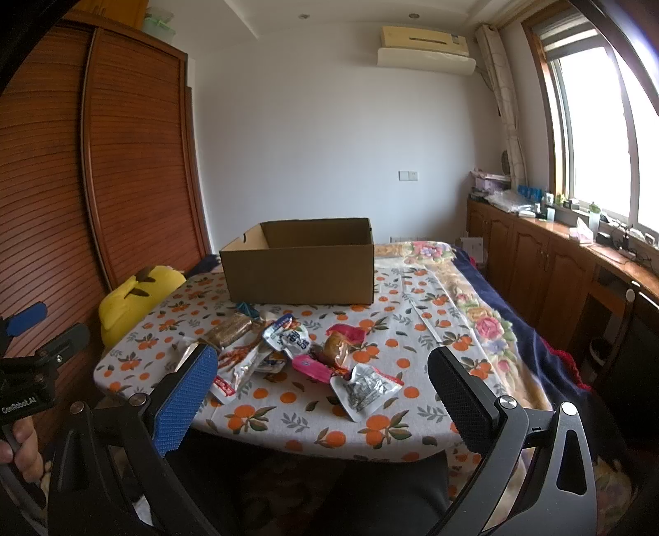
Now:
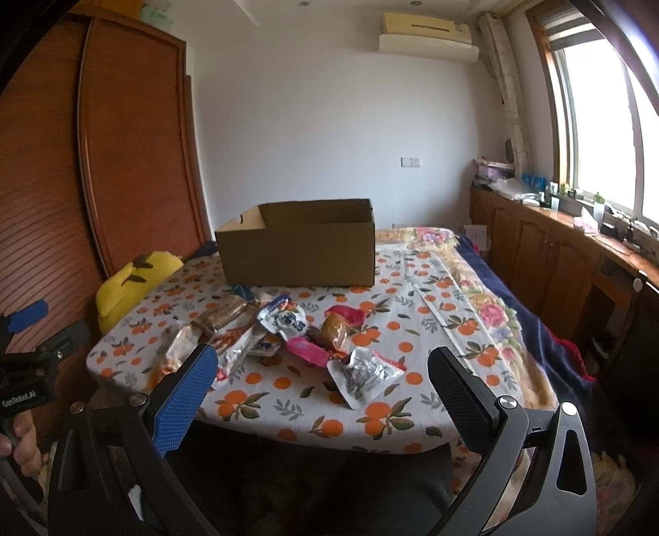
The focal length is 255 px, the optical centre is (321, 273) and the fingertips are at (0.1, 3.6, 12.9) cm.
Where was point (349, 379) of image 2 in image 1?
[351, 394]
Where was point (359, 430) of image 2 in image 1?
[360, 441]
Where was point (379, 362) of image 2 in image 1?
[379, 377]
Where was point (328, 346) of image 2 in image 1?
[331, 363]
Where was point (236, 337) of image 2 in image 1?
[243, 355]
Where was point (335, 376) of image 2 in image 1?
[338, 391]
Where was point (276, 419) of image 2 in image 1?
[282, 431]
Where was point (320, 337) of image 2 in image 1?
[323, 354]
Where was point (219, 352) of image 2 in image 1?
[226, 369]
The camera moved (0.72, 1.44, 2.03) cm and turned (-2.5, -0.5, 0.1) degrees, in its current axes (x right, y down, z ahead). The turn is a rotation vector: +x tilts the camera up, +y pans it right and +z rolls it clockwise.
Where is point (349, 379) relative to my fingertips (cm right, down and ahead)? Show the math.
Match in image 1: (351, 394)
Lens distortion: small
With the camera's turn undone = (351, 394) rotated by (2.5, 0.5, -0.1) degrees = (353, 381)
Disparity in x = 353 − 349 = 4 px, too small to triangulate
Estimated depth ≈ 25.9 cm
Right of the camera ≈ 3.0 cm
Down from the camera ≈ 11.6 cm
From the fingertips = (right, down, depth) − fingertips = (3.0, 11.6, 25.9) − (0.1, 3.6, 12.9) = (2.9, 8.0, 13.0) cm
Would closing now pinch that exact spot? no
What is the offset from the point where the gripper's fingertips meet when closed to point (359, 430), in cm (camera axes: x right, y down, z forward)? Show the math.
Match in image 1: (360, 441)
Lens distortion: too large to triangulate
Estimated depth ≈ 21.4 cm
Right of the camera ≈ 3.7 cm
Down from the camera ≈ 15.5 cm
From the fingertips = (right, down, depth) − fingertips = (3.7, 15.5, 21.4) − (0.1, 3.6, 12.9) = (3.6, 11.9, 8.5) cm
Would closing now pinch that exact spot? no
